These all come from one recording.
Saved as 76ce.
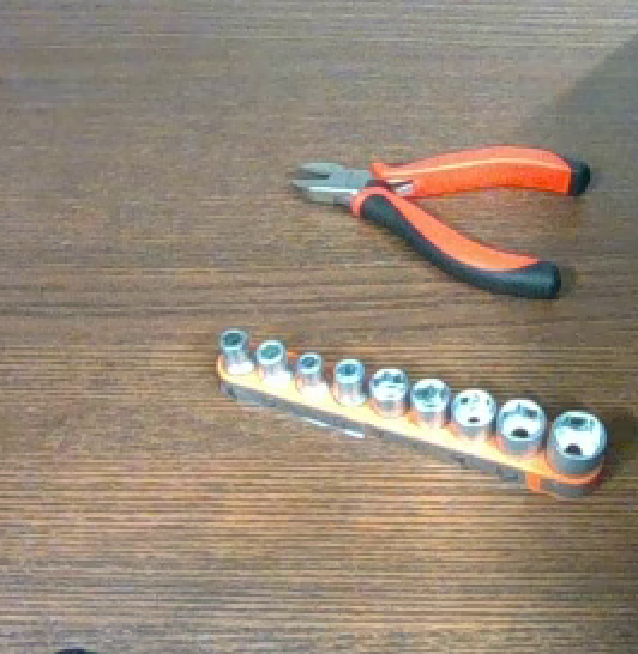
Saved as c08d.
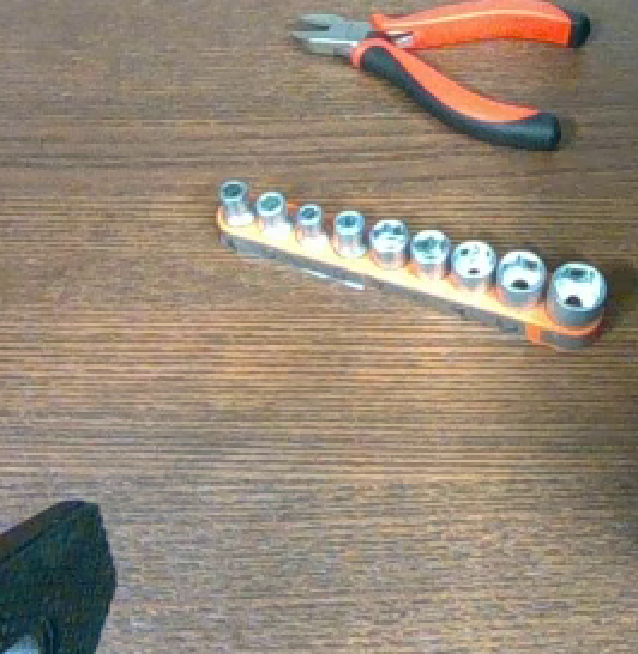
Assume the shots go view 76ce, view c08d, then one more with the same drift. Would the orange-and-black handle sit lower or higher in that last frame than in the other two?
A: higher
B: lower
A: higher
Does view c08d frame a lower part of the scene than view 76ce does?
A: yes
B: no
A: yes
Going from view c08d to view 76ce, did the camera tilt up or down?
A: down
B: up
B: up
